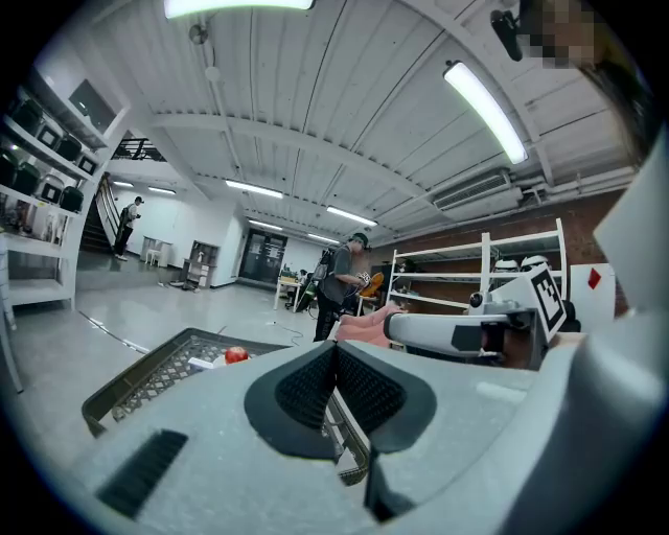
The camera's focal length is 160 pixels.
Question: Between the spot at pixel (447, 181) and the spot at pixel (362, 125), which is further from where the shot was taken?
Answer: the spot at pixel (447, 181)

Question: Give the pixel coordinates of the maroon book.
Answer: I don't see any maroon book in this image.

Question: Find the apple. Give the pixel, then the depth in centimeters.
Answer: (235, 355), 45 centimeters

